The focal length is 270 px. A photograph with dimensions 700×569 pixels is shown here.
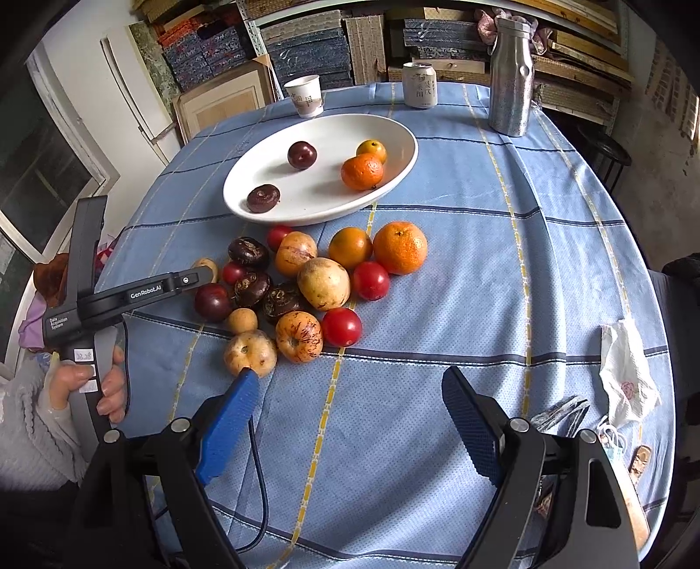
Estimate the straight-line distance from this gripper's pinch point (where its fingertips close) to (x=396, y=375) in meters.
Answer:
0.080

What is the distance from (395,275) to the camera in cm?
24.1

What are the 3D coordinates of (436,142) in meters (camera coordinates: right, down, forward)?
(0.125, -0.231, 0.338)

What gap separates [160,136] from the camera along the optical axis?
1053 millimetres

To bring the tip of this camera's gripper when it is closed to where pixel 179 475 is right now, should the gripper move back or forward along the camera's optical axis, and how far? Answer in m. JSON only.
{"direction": "back", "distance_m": 0.079}

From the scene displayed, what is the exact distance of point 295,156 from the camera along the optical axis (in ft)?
1.031

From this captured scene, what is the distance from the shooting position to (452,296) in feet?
0.723

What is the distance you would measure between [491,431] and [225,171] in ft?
1.686

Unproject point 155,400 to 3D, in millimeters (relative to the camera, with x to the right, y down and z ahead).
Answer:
(-213, 111, 220)

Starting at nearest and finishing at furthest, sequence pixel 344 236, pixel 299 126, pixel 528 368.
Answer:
1. pixel 528 368
2. pixel 344 236
3. pixel 299 126

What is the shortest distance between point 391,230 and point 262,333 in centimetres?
13.5

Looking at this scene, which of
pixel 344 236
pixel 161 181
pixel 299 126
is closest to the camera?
pixel 344 236

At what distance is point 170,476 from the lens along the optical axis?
0.049 metres

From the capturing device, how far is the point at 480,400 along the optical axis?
8.5cm

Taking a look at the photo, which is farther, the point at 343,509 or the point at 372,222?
the point at 372,222

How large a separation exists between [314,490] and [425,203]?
0.967ft

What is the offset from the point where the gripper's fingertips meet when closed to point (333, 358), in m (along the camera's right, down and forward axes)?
(-0.016, 0.012, 0.084)

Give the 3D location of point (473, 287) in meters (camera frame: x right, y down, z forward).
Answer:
(0.106, -0.009, 0.220)

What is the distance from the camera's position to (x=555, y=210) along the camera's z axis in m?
0.244

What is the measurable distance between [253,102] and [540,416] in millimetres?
1521

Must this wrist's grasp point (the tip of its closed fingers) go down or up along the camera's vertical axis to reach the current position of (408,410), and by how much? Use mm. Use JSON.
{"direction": "down", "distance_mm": 46}

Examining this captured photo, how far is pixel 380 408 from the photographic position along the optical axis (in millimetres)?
188

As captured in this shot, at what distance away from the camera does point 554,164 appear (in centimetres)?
28.0

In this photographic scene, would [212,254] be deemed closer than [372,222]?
No

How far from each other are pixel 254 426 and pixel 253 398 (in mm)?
111

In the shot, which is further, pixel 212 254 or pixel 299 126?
pixel 299 126

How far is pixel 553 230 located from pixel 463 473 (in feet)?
0.849
